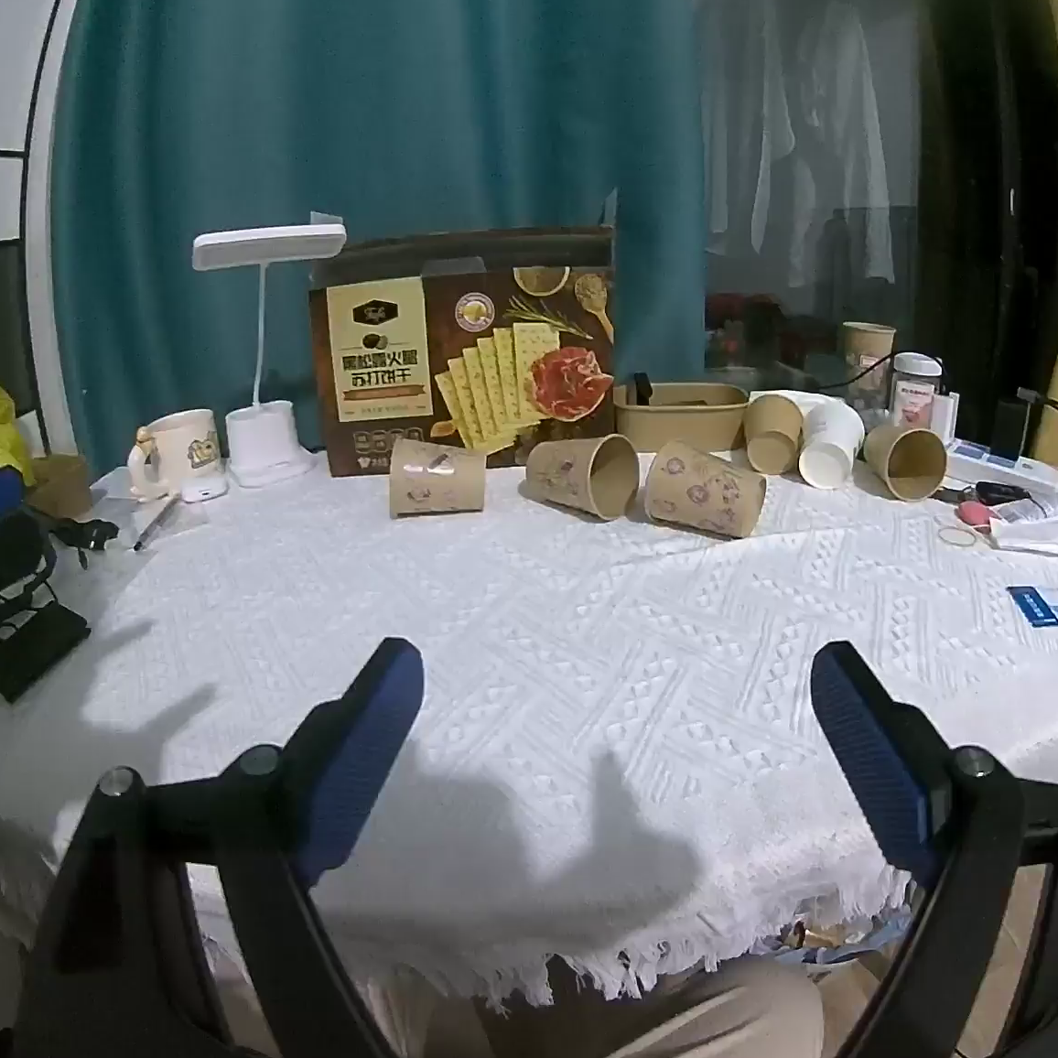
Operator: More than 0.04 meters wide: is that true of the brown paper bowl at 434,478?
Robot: yes
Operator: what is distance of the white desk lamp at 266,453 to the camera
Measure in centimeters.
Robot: 58.6 centimeters
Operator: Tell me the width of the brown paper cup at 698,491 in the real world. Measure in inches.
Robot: 2.3 inches
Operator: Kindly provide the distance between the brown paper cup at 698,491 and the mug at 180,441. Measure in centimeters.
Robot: 58.2 centimeters
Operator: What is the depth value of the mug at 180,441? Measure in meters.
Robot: 0.514 meters
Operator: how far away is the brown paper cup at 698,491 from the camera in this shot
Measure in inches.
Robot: 17.3 inches
